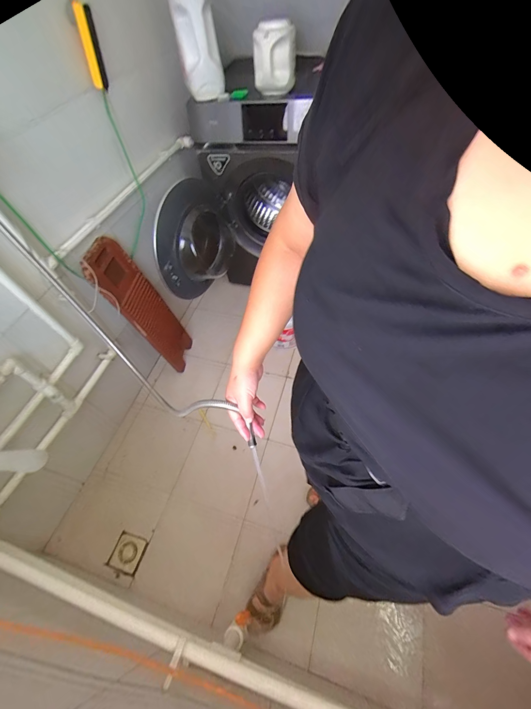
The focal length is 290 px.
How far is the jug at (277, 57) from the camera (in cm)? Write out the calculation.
Edges: (274, 19), (276, 96)
Real size ≈ 24.5 cm
Size in pixels = √((276 − 274)² + (96 − 19)²) = 77 px
Distance = focal length × real size ÷ size in pixels = 290 × 24.5 ÷ 77 = 92.3 cm
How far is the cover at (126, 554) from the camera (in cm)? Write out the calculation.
Edges: (136, 535), (118, 573)
Real size ≈ 14.9 cm
Size in pixels = √((136 − 118)² + (573 − 535)²) = 42 px
Distance = focal length × real size ÷ size in pixels = 290 × 14.9 ÷ 42 = 102.9 cm
